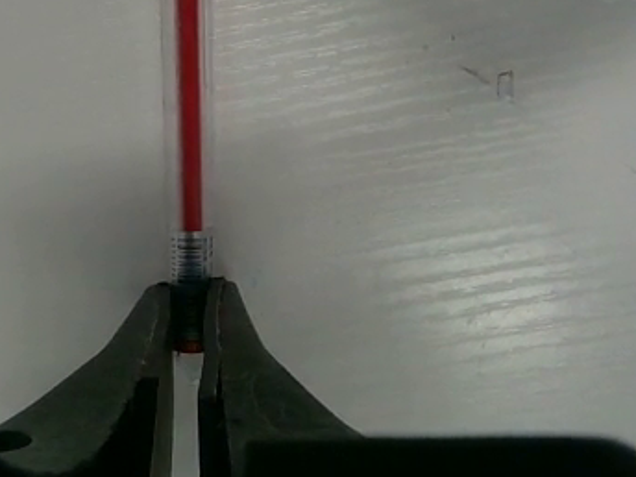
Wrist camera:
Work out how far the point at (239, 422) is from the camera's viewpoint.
about 8.2 centimeters
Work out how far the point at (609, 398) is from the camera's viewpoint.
about 16.5 centimeters
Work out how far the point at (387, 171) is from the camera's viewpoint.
about 14.6 centimeters
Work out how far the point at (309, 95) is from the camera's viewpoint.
about 14.0 centimeters
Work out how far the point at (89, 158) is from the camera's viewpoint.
about 14.0 centimeters
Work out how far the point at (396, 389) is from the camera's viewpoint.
about 16.0 centimeters
